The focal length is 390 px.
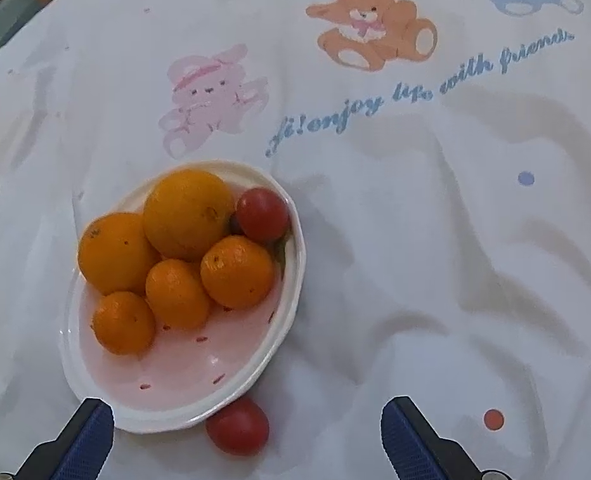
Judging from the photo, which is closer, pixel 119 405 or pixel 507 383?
pixel 507 383

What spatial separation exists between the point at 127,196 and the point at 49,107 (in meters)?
0.295

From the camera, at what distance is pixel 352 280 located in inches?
8.37

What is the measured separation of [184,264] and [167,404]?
86 mm

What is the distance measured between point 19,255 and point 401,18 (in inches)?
16.82

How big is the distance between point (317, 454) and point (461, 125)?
21.4 centimetres

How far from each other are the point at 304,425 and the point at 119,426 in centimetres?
10.9

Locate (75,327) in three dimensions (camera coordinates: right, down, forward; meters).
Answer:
(-0.166, 0.063, 0.257)

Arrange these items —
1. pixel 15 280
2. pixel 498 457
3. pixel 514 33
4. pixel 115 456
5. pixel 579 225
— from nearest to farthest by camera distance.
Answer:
pixel 498 457 < pixel 579 225 < pixel 115 456 < pixel 514 33 < pixel 15 280

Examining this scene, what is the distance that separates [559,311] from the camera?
0.160 meters

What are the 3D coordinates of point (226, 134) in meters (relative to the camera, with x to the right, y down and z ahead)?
(-0.055, -0.088, 0.313)

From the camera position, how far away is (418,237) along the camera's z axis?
0.211m

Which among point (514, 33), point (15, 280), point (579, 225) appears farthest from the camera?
point (15, 280)

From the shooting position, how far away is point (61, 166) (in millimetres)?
377

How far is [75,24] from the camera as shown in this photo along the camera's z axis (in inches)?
21.09

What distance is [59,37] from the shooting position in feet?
1.690

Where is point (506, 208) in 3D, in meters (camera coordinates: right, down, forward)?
(0.118, -0.021, 0.196)

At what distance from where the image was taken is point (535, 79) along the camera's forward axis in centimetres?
21.7

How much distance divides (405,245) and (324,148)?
91 mm

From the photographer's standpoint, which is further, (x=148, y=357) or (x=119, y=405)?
(x=148, y=357)

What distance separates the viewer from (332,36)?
1.027 feet

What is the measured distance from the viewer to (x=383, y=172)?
0.780 feet

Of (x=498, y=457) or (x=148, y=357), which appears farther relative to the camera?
(x=148, y=357)
